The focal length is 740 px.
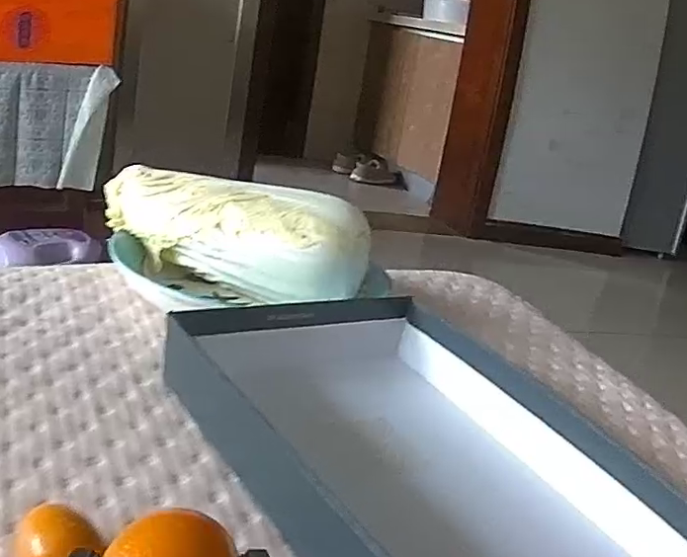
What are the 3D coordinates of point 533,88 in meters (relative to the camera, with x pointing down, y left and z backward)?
(-0.744, -0.757, -2.752)

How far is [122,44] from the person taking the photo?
1.999 meters

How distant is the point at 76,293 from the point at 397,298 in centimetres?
21.8

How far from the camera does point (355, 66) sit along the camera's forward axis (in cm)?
371.1

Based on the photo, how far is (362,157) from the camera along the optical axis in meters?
3.616

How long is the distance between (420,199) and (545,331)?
2753 millimetres

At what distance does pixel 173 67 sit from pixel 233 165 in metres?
0.378

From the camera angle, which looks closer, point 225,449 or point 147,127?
point 225,449

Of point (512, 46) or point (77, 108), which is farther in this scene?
point (512, 46)

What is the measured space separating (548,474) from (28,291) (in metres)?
0.356

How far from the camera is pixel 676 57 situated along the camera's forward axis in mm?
3050

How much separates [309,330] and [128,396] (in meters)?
0.120

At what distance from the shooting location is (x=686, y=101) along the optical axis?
10.453 feet

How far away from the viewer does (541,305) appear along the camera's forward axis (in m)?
2.358

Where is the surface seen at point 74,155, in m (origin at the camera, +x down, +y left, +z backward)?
(-0.311, 0.632, -1.683)

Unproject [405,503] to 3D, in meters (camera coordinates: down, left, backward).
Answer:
(0.106, -0.032, -0.343)

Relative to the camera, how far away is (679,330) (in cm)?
252.7

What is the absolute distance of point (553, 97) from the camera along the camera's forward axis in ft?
9.198

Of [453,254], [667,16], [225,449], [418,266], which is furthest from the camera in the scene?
[667,16]

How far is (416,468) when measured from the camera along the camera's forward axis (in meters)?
0.373

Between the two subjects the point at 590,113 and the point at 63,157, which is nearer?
the point at 63,157

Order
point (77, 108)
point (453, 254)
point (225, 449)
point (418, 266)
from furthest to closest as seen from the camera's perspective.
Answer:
point (453, 254) → point (418, 266) → point (77, 108) → point (225, 449)

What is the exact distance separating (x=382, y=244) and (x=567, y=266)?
32.86 inches
